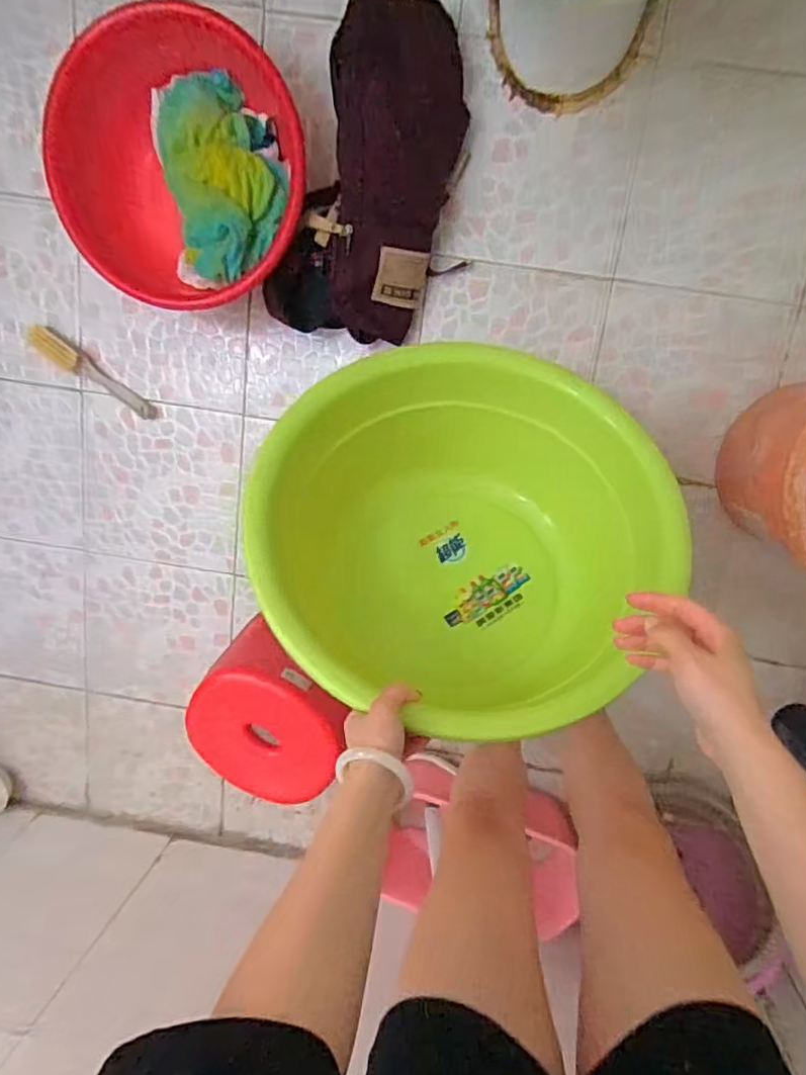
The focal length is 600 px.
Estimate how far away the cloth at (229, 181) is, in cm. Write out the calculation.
Edges: (196, 72), (236, 283)
Real size parallel to the image plane ≈ 32.6 cm
Size in pixels = √((236 − 196)² + (283 − 72)²) = 215 px
Depth = focal length × real size / size in pixels = 600 × 32.6 / 215 = 91.0 cm
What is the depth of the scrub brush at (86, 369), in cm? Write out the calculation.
Edges: (28, 329), (157, 418)
Real size parallel to the image plane ≈ 28.1 cm
Size in pixels = √((157 − 28)² + (418 − 329)²) = 157 px
Depth = focal length × real size / size in pixels = 600 × 28.1 / 157 = 107.4 cm
